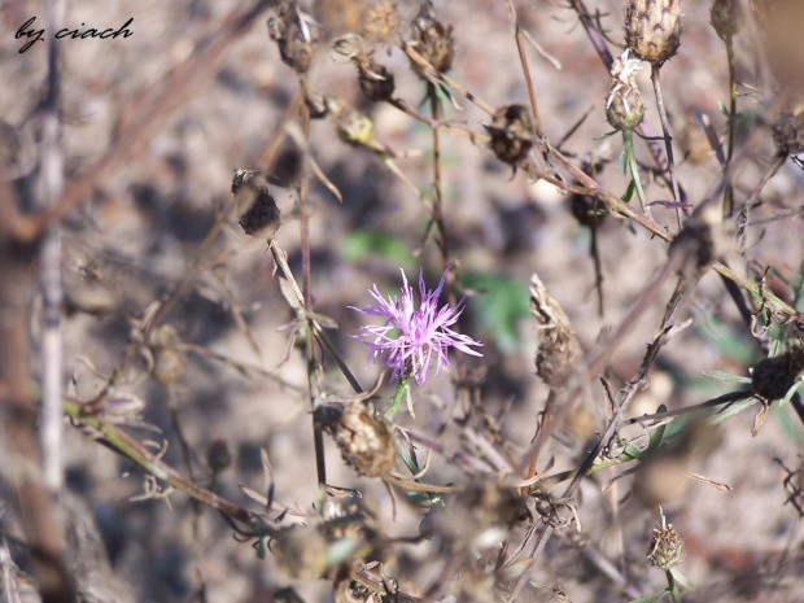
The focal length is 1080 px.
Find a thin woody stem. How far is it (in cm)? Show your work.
Pixel: (667, 138)
Opposite edges: (654, 64), (680, 227)
Size in the image = √((680 − 654)² + (227 − 64)²) = 165 px
Physical size ≈ 2.9 cm
Distance = focal length × physical size ÷ size in the image = 1080 × 2.9 ÷ 165 = 19.0 cm
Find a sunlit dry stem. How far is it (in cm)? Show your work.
Pixel: (160, 467)
Opposite edges: (64, 405), (276, 532)
Size in the image = √((276 − 64)² + (532 − 405)²) = 247 px
Physical size ≈ 3.9 cm
Distance = focal length × physical size ÷ size in the image = 1080 × 3.9 ÷ 247 = 17.1 cm
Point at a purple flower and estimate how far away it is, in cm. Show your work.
Pixel: (414, 331)
Opposite edges: (349, 306), (481, 344)
Size in the image = √((481 − 349)² + (344 − 306)²) = 137 px
Physical size ≈ 2.6 cm
Distance = focal length × physical size ÷ size in the image = 1080 × 2.6 ÷ 137 = 20.5 cm
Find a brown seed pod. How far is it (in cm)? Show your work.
Pixel: (553, 337)
Opposite edges: (534, 274), (563, 385)
Size in the image = √((563 − 534)² + (385 − 274)²) = 115 px
Physical size ≈ 2.1 cm
Distance = focal length × physical size ÷ size in the image = 1080 × 2.1 ÷ 115 = 19.7 cm
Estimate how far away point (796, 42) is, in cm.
14.2
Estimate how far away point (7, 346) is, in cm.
13.3
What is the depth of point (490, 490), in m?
0.151
